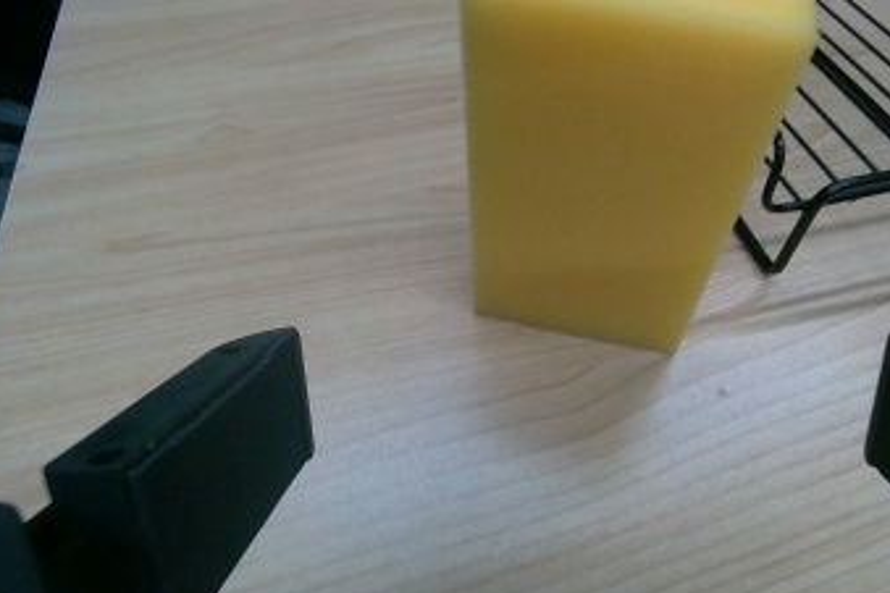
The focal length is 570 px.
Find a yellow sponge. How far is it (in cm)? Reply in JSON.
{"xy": [631, 158], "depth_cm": 13.2}
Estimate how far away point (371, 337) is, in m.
0.189
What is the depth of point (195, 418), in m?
0.066
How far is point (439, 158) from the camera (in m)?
0.241
